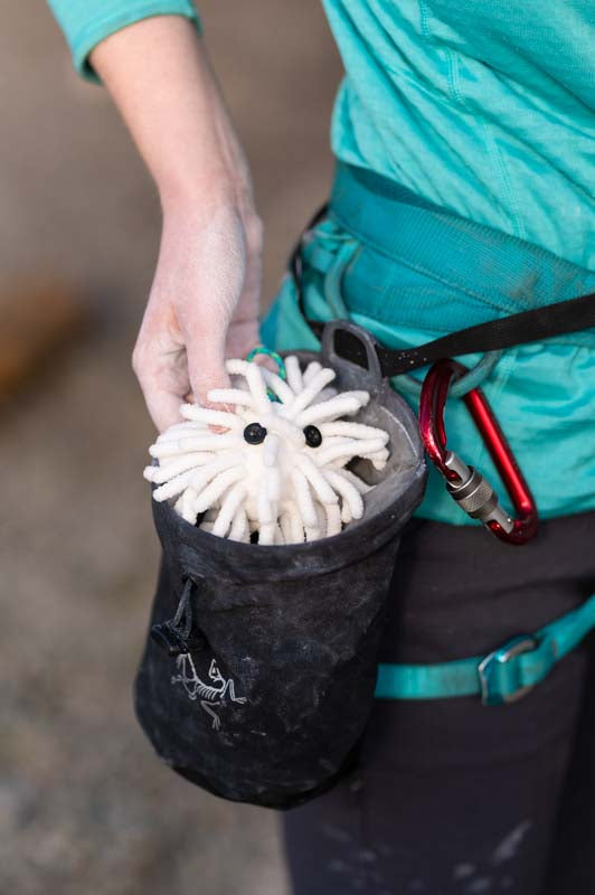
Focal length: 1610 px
range to the harness buckle near (504, 671)	0.866 meters
distance from the harness buckle near (504, 671) to the red carabiner near (466, 474)	0.148 meters
the harness buckle near (504, 671) physical width	0.031 meters
the white plush octopus toy near (270, 457) est. width	0.115 meters
distance camera to the white plush octopus toy near (270, 457)	0.739 meters
